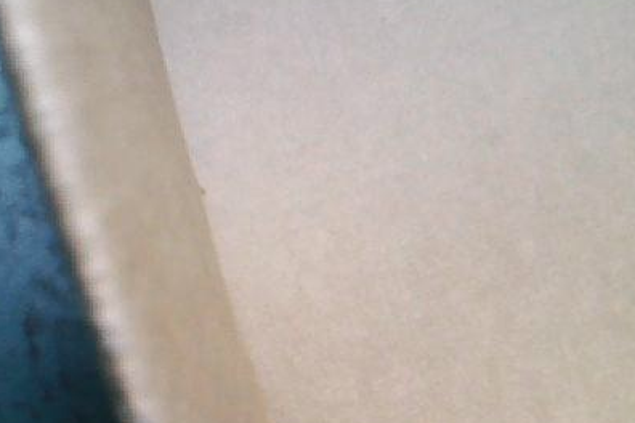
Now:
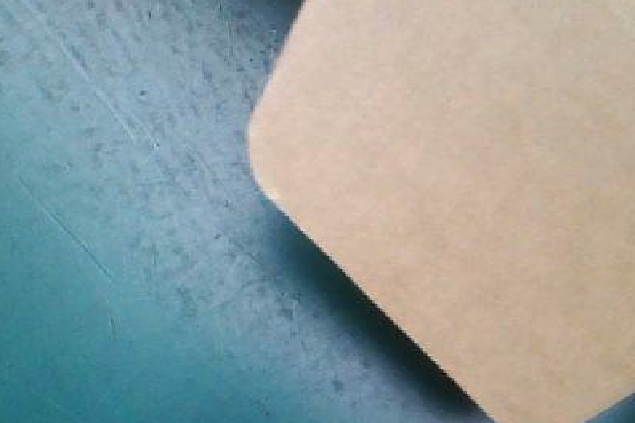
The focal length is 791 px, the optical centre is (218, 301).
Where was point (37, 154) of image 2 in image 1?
out of view
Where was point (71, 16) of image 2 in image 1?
out of view
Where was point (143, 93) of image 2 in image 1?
out of view
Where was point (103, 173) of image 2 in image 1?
out of view
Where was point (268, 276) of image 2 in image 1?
out of view
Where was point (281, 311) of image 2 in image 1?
out of view
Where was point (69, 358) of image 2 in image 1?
out of view
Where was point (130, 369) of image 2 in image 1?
out of view
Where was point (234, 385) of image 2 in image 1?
out of view
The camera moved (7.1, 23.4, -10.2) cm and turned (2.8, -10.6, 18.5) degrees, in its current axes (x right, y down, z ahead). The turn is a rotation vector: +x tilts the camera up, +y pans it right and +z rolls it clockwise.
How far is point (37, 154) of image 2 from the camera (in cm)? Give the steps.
In image 1: out of view, so can't triangulate
Depth by eye ≈ 28.5 cm
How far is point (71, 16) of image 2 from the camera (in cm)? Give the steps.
In image 1: out of view, so can't triangulate
Depth by eye ≈ 28.8 cm
